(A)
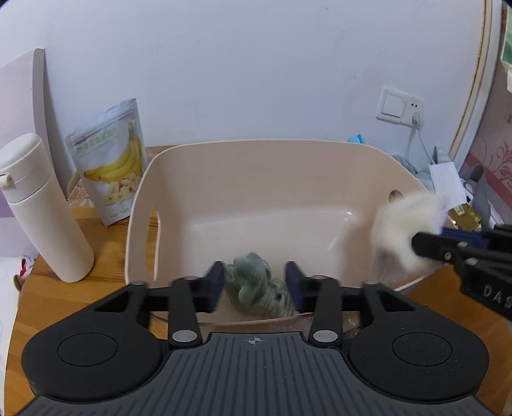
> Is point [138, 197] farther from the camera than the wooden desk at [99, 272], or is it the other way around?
wooden desk at [99, 272]
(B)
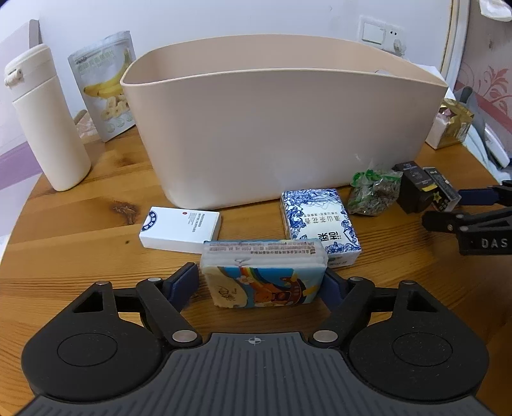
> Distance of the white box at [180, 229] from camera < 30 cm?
Yes.
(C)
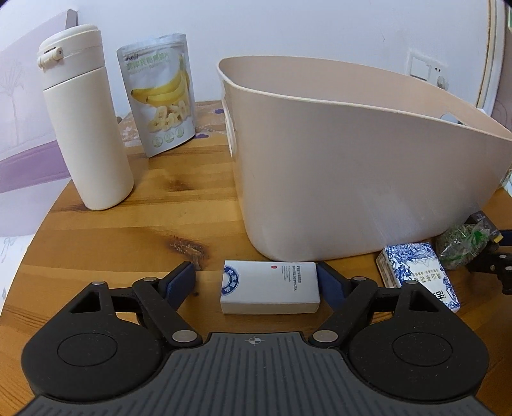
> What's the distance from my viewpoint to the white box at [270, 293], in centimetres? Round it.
13
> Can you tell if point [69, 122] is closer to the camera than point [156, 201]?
Yes.
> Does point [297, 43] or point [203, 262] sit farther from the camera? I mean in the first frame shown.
point [297, 43]
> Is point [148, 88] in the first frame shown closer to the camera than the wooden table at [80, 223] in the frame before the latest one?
No.
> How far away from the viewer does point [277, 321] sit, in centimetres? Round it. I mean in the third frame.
13
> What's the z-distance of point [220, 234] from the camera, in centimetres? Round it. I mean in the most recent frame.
19
